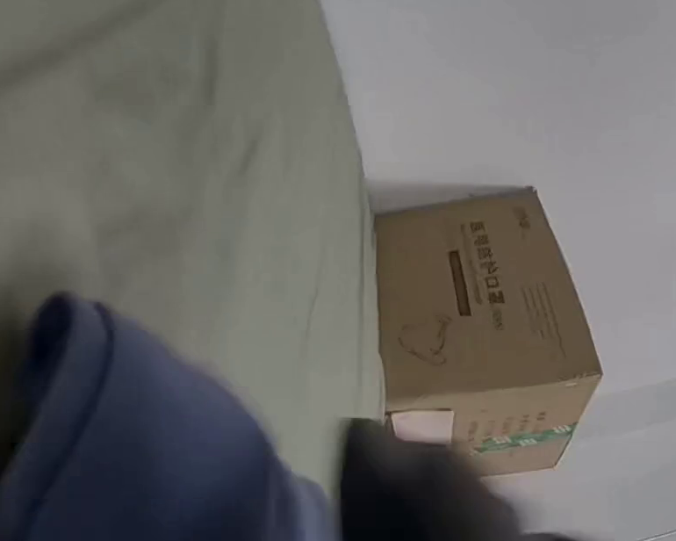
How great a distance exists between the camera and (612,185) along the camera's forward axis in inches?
55.10

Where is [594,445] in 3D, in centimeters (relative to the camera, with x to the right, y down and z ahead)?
(141.8, 93.8, 243.4)

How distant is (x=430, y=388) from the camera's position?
3.499ft

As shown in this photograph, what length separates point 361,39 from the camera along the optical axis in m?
1.07

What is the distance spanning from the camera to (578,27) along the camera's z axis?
104.9cm

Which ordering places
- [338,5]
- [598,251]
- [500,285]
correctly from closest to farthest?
[338,5], [500,285], [598,251]

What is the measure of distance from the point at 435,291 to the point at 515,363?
0.914ft

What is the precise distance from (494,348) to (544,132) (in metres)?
0.59

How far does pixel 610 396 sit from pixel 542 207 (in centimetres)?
161.2

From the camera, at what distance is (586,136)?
1.28 metres

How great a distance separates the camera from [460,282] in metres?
1.25

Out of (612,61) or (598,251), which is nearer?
(612,61)

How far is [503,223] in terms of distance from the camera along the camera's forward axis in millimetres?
1355

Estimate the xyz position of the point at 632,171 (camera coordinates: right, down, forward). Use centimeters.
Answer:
(90.5, -26.4, 135.5)

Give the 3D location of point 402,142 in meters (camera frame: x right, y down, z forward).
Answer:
(0.178, -0.331, 1.298)

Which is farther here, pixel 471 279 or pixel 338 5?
pixel 471 279

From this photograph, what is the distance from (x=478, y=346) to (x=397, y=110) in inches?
23.59

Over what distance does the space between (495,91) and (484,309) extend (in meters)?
0.53

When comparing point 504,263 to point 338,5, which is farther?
point 504,263

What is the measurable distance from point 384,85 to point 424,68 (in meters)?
0.11

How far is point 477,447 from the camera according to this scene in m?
1.22

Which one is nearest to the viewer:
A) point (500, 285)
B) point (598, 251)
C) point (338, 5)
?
point (338, 5)

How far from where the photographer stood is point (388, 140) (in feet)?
4.23
